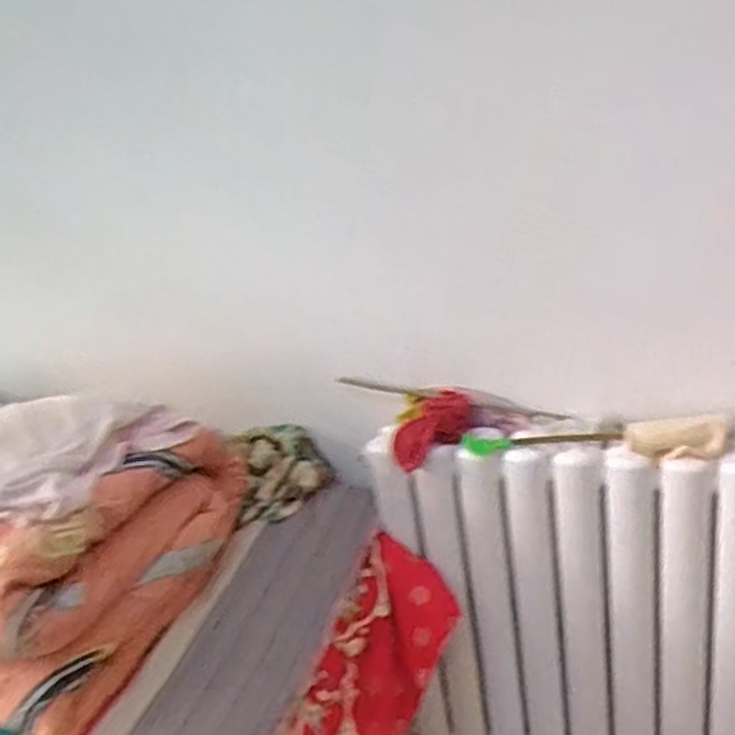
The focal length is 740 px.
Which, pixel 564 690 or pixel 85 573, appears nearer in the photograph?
pixel 85 573

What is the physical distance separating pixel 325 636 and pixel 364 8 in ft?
3.228

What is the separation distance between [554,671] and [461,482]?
36.5 centimetres

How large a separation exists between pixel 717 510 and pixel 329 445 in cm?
58.4

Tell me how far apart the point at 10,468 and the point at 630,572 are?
0.859 metres

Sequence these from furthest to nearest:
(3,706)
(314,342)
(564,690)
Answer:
(314,342), (564,690), (3,706)

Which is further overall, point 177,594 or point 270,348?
point 270,348

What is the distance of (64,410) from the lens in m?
1.064

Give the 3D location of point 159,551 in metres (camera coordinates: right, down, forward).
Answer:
(-0.291, 0.258, 1.037)

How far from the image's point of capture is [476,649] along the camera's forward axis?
1.203m

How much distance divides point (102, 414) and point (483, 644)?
2.284 feet

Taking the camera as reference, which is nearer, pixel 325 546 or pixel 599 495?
pixel 599 495

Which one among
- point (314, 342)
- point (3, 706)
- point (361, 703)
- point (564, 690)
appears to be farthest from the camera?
point (314, 342)

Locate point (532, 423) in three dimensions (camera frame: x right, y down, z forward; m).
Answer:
(0.243, 0.082, 1.089)

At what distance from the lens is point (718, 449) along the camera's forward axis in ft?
3.057

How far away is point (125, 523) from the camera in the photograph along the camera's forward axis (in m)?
0.997

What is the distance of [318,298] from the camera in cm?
143.3

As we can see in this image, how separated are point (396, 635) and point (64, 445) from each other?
558mm

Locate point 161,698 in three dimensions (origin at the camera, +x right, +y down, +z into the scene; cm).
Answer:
(-26.4, 42.4, 94.9)

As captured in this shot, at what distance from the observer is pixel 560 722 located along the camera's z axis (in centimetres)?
121.3

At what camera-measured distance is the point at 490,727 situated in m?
1.268

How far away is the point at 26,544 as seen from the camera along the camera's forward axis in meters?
0.895

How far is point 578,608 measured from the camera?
1100 mm
